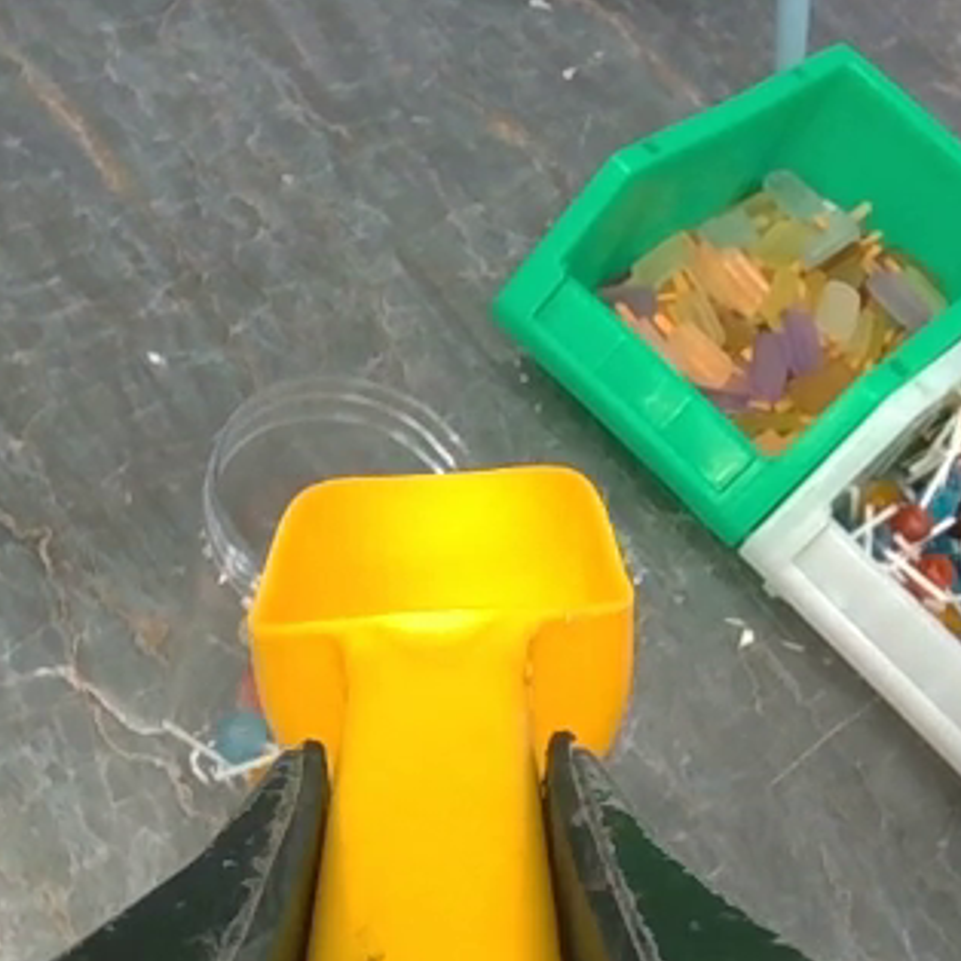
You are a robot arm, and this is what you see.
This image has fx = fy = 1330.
Is the green bin or is the scoop the farther one from the camera?
Answer: The green bin
For a 8 centimeters opening, is the green bin narrow enough? (Y/N)
Answer: N
